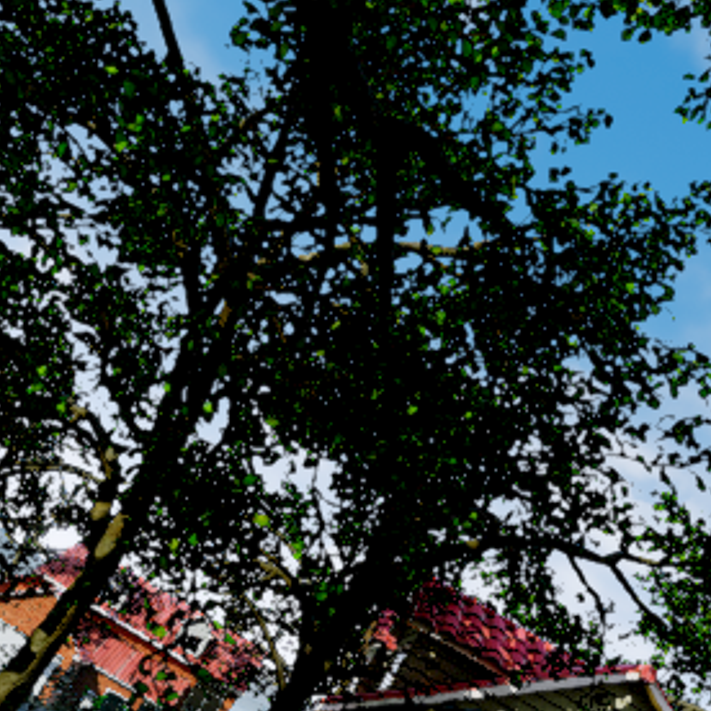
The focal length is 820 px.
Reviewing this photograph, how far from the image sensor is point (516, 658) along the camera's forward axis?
16.1m

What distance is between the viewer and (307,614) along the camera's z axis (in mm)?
12417

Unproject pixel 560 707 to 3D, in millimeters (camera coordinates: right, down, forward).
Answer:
(3870, 6795, 15394)

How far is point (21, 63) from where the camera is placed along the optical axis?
6175 millimetres

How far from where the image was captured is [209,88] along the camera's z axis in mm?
15454

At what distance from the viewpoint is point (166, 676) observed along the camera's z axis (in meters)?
7.92

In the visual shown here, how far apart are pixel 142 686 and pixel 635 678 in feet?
36.2

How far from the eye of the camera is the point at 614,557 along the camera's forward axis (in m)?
13.5

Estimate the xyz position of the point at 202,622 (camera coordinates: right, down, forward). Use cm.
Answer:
(-1002, 1743, 5074)

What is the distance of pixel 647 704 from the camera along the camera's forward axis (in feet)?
51.4

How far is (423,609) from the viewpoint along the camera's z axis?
53.0 feet

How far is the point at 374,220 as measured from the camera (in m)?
9.19

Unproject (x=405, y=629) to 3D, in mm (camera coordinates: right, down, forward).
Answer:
(1078, 6232, 17969)
